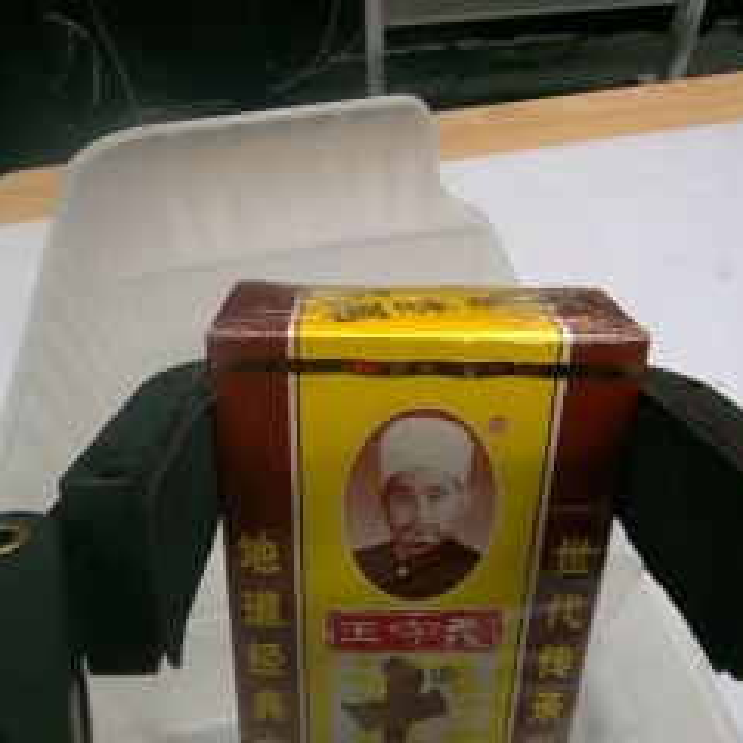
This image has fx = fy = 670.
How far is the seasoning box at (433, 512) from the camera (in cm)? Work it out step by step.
True size ≈ 5.2 cm
Opposite edges: (224, 512), (608, 512)
Apparent size = 608 - 224 = 384 px
Distance = focal length * true size / apparent size = 670 * 5.2 / 384 = 9.1 cm
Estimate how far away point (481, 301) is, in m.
0.095
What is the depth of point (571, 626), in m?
0.097
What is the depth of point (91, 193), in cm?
22.2
